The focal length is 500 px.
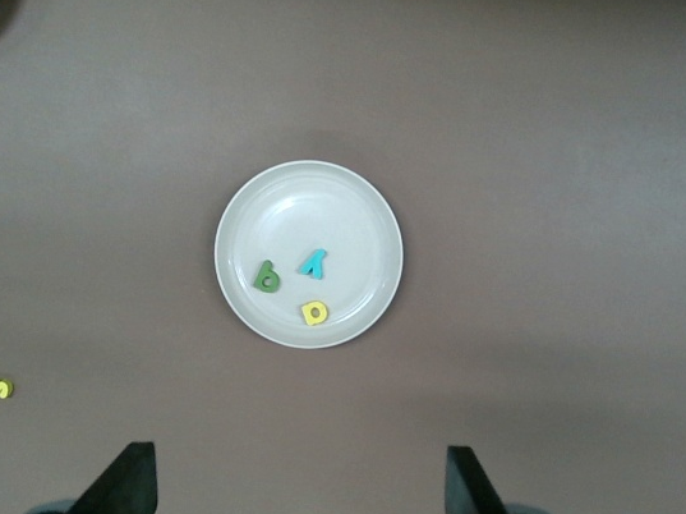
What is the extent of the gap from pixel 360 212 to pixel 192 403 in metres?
0.291

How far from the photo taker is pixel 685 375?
0.550m

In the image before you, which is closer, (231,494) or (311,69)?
(311,69)

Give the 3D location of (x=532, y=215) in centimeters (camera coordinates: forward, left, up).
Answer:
(53.8, -20.4, 4.5)

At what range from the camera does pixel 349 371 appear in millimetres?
555

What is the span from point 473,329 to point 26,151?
53.0 centimetres

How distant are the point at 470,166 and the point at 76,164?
42.9 centimetres

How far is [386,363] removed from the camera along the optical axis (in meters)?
0.553

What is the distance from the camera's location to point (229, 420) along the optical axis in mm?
562

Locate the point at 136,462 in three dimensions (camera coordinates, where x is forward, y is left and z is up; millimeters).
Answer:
(133, 57, -56)

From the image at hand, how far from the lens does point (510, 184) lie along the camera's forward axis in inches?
21.08

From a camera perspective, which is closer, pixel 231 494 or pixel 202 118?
pixel 202 118

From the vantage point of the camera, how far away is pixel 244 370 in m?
0.557

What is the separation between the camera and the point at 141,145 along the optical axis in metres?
0.537

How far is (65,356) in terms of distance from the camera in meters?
0.558

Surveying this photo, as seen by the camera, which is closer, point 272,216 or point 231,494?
point 272,216

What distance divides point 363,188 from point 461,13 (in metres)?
0.209

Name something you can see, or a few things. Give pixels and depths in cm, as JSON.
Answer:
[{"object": "beige plate", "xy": [335, 212], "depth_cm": 53.5}]
